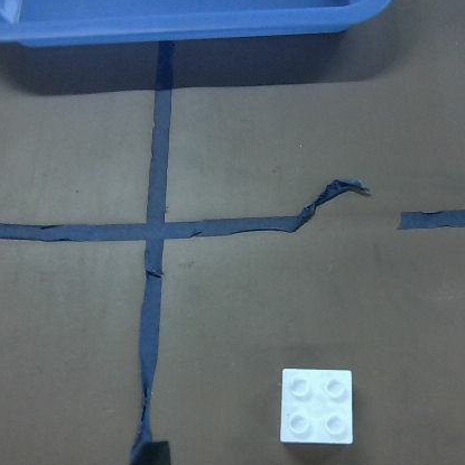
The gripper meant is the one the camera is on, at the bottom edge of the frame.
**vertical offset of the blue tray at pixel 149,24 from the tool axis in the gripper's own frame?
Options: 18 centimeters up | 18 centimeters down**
18 centimeters up

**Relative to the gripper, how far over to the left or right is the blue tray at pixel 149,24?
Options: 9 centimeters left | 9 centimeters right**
9 centimeters left

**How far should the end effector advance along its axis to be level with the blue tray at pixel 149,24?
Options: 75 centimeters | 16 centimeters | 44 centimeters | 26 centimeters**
16 centimeters

